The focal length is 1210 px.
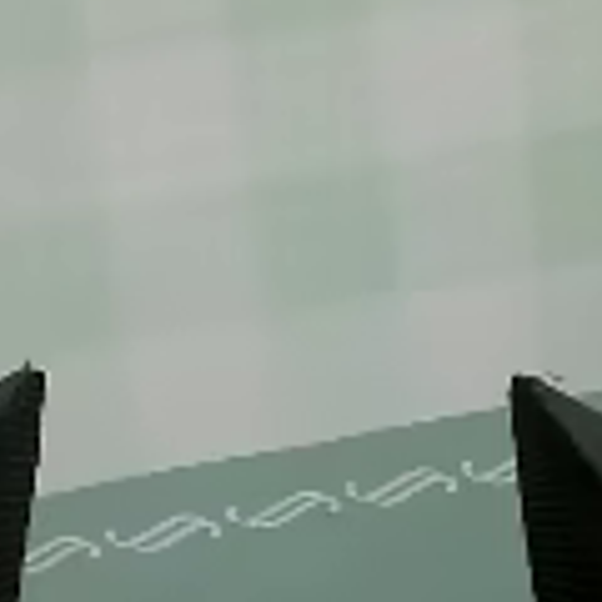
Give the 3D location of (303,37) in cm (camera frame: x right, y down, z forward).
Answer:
(0.1, -7.0, 31.6)

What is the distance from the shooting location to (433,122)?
326 millimetres

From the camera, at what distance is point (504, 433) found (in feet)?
1.150

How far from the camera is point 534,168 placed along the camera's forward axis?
33.2cm

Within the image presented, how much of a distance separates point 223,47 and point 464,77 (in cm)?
6.6

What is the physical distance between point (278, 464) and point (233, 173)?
8.4 centimetres

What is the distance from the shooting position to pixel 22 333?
1.072ft

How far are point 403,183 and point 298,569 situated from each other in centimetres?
11.7

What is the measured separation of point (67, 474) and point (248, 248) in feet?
0.266

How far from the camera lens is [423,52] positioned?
12.63 inches

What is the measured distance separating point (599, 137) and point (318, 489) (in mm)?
127

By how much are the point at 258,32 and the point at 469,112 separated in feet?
0.201

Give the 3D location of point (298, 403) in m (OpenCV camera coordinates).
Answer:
(-0.001, 0.029, 0.341)

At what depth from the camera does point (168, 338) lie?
332 mm

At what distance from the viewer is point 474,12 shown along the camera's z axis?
320 mm

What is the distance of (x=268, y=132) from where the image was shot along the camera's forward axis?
32.1 cm

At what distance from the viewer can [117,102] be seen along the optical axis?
12.37 inches

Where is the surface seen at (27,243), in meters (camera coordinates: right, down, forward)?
(-0.073, -0.015, 0.321)
